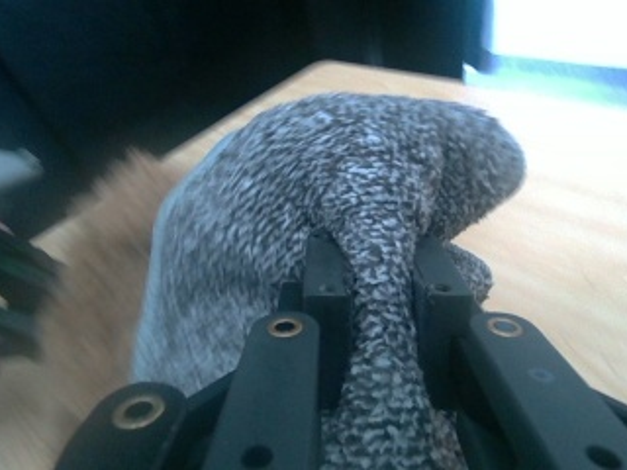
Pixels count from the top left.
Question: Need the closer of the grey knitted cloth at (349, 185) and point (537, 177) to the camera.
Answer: The grey knitted cloth at (349, 185).

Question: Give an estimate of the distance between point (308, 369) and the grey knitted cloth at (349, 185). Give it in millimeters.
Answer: Roughly 44 millimeters in a straight line.

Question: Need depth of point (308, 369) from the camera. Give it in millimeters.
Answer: About 61 millimeters from the camera.

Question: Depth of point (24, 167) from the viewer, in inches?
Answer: Depth: 9 inches.

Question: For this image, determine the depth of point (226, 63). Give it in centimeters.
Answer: About 121 centimeters from the camera.

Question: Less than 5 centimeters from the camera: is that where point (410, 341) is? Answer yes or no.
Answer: No.

